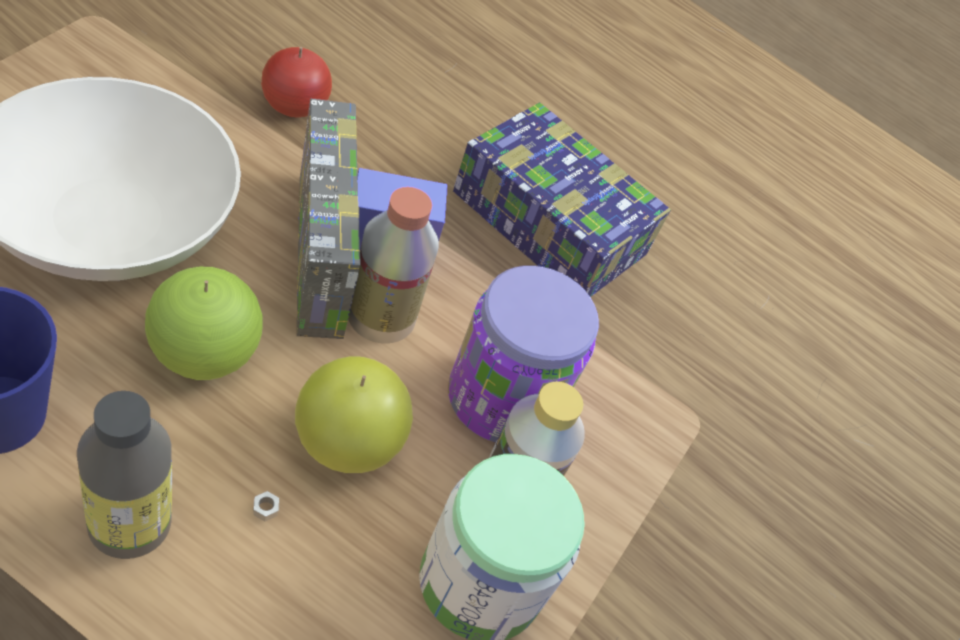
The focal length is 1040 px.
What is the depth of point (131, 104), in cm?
84.7
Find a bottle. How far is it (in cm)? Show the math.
Location: (125, 477)
Opposite edges: (79, 475), (171, 475)
Apparent size = 171 - 79 = 92 px
Real size ~ 5.1 cm
Depth = focal length * real size / apparent size = 1040 * 5.1 / 92 = 57.7 cm
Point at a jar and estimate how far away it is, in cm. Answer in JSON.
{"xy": [520, 345], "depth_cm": 69.6}
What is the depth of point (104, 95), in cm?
84.0
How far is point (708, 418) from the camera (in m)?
0.844
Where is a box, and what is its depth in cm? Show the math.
Location: (559, 198)
Opposite edges: (480, 136), (635, 262)
Apparent size = sqrt((635 - 480)**2 + (262 - 136)**2) = 200 px
Real size ~ 17.3 cm
Depth = focal length * real size / apparent size = 1040 * 17.3 / 200 = 90.0 cm
